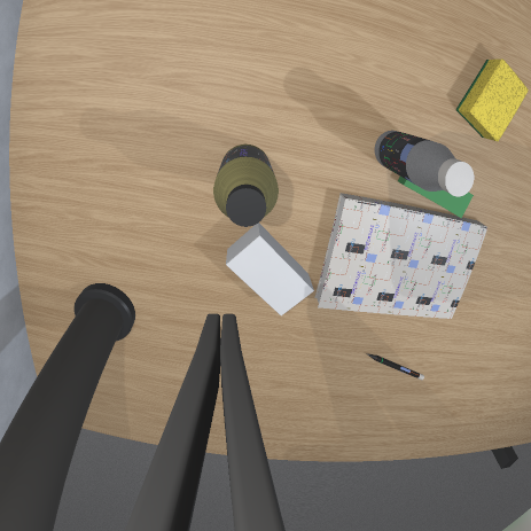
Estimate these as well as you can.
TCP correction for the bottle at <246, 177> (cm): right by 1.1 and up by 2.1
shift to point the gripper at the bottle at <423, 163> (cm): right by 16.8 and up by 3.8
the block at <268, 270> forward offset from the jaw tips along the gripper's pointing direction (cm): 26.3
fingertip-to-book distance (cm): 36.1
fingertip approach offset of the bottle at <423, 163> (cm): 18.6
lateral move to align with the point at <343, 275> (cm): right by 13.5
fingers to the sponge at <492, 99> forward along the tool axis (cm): 26.5
